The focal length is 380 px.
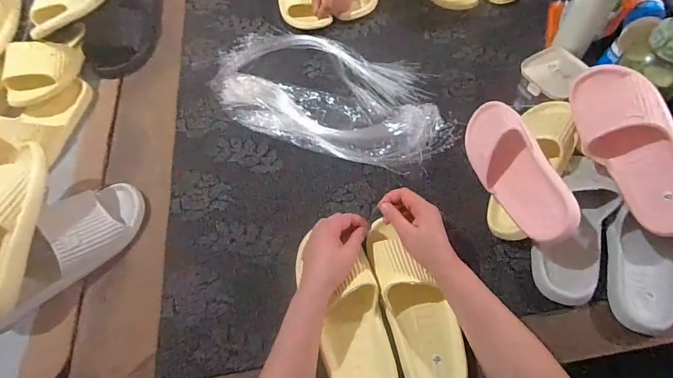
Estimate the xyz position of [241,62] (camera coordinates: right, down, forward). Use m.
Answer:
(-0.187, -0.255, 0.799)

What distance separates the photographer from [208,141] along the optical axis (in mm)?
720

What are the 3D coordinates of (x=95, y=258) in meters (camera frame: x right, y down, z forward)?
(-0.358, 0.105, 0.617)

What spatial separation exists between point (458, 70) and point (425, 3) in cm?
21.2

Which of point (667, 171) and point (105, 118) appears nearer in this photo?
point (667, 171)

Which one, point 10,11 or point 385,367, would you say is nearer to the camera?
point 385,367

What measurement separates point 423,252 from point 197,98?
52.9 centimetres

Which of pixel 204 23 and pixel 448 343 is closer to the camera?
pixel 448 343

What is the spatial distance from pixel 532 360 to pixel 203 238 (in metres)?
0.51

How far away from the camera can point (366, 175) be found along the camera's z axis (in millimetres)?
666

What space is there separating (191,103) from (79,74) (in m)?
0.23

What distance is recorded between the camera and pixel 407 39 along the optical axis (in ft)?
2.68

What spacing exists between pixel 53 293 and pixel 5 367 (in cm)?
11.2

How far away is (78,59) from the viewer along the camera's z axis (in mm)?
805

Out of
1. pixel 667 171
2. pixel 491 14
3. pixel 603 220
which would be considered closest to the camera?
pixel 667 171

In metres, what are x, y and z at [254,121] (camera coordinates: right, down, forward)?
(-0.148, -0.124, 0.727)

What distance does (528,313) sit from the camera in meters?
0.54

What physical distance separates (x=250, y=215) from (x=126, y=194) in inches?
8.05

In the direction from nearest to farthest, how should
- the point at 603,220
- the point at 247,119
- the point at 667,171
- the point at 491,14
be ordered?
the point at 667,171
the point at 603,220
the point at 247,119
the point at 491,14

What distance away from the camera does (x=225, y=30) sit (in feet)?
2.82

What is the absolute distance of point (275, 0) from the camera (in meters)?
0.90

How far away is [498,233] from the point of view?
22.27 inches

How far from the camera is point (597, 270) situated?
20.72 inches
